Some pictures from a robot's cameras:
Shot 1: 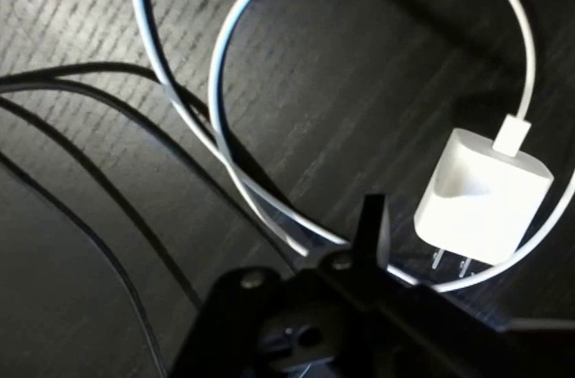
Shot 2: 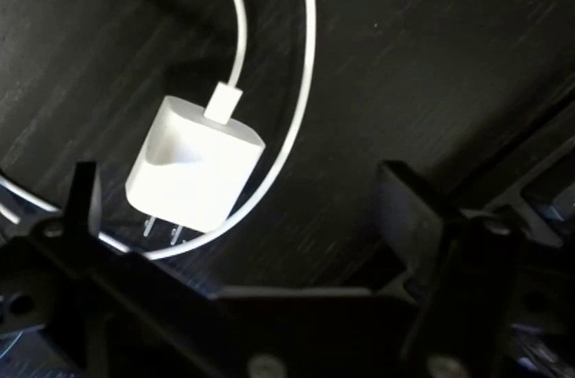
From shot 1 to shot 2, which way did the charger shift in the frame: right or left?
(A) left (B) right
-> (A)
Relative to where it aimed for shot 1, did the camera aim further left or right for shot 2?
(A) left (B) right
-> (B)
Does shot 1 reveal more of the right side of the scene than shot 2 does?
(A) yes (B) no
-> (B)
